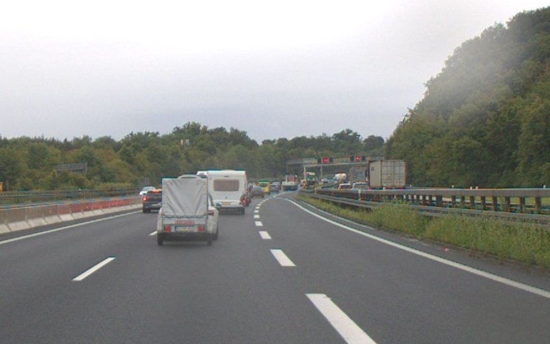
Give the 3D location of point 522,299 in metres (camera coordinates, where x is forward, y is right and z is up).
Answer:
(15.63, 3.63, -1.78)

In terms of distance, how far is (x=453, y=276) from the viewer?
19396 millimetres

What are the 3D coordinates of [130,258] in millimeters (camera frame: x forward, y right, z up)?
(23803, -3272, -1859)

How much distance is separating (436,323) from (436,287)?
515 cm

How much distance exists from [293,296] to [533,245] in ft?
27.5

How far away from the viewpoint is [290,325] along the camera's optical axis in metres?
12.2

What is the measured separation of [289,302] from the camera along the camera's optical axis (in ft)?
47.0

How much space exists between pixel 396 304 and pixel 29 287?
5.89 m

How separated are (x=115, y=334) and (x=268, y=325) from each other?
1.92m

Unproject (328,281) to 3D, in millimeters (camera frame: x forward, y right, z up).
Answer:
(18095, 916, -1791)

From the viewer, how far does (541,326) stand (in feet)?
40.7

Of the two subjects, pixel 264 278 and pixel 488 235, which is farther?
pixel 488 235

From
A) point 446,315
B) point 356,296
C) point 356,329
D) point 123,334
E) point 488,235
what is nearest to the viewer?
point 123,334

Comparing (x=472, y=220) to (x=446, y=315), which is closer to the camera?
(x=446, y=315)

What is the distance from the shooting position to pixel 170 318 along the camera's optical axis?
1277cm

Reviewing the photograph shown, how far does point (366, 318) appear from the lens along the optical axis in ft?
42.7

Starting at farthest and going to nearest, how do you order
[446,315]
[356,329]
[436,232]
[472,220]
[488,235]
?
1. [436,232]
2. [472,220]
3. [488,235]
4. [446,315]
5. [356,329]

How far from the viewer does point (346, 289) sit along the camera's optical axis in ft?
54.6

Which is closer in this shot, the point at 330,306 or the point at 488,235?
the point at 330,306

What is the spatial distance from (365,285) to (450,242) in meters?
13.1

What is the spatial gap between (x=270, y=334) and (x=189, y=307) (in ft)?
9.18

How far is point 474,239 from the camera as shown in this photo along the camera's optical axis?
1078 inches

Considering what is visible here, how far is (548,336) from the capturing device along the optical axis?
11431 mm
